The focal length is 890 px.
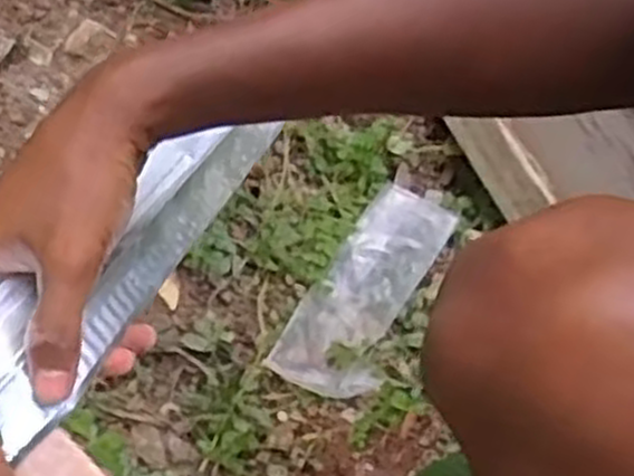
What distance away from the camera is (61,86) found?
82.5 centimetres

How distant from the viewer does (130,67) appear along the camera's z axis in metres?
0.380

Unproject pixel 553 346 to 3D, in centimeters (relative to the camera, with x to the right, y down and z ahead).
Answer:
(7.3, 3.5, 29.6)

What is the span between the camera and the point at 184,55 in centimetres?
38.3

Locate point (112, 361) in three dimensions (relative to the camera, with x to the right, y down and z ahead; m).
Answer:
(-0.095, 0.057, 0.401)

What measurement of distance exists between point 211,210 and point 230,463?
0.316m

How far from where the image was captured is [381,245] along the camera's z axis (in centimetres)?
85.2

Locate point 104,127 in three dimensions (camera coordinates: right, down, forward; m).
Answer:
(-0.090, -0.046, 0.369)

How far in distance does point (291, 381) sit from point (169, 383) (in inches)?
4.34

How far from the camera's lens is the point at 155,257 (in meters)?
0.452

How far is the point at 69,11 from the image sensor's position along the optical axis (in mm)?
901

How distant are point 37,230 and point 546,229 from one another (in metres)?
0.200

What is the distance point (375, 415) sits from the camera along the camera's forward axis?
0.777 m

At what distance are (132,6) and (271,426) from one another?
0.464 metres

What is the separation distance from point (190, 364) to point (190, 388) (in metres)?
0.022

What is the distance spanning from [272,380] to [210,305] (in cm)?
8.8

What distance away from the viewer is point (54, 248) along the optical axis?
0.356 meters

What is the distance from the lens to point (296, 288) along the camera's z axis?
83.9 cm
